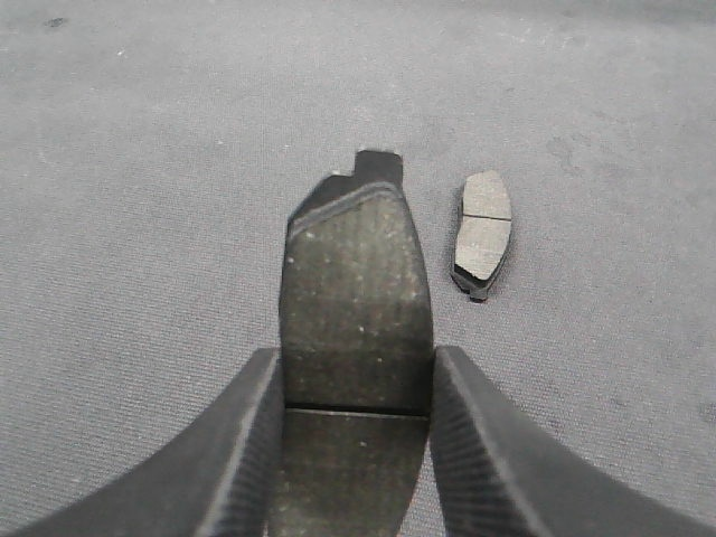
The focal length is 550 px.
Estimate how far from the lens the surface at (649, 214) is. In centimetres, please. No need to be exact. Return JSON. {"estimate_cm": 40}
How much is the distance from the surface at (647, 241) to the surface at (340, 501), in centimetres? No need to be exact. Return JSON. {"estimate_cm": 33}
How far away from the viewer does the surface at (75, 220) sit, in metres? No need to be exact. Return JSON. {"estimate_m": 0.41}
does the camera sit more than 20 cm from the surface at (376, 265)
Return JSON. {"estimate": false}
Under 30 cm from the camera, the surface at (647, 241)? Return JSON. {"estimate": false}
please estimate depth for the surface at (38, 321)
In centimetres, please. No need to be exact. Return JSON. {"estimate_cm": 36}
